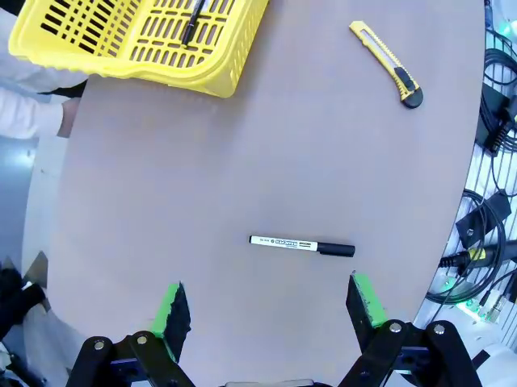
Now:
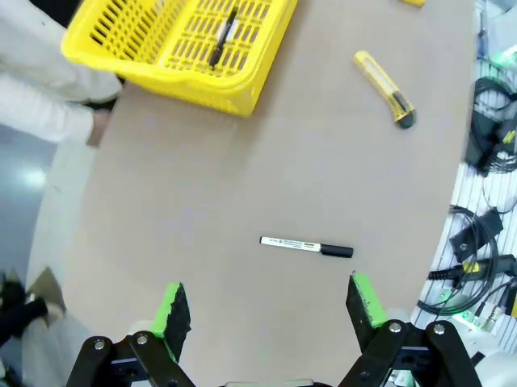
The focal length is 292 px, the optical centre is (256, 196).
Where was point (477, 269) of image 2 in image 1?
[483, 256]
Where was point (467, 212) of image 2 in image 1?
[475, 195]
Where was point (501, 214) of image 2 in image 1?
[509, 197]
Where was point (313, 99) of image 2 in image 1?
[305, 75]
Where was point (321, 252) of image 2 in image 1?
[318, 251]
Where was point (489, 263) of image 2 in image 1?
[496, 249]
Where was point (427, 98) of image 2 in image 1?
[437, 74]
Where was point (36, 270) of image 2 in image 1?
[30, 256]
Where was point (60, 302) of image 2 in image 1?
hidden
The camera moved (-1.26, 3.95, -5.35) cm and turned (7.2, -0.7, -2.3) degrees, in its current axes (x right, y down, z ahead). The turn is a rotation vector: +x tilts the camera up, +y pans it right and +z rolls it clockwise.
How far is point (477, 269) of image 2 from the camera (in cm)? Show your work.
In image 1: (483, 256)
Lens distortion: too large to triangulate
Depth ~ 48.3 cm
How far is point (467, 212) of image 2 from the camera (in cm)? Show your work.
In image 1: (475, 195)
Lens distortion: too large to triangulate
Depth ~ 49.1 cm
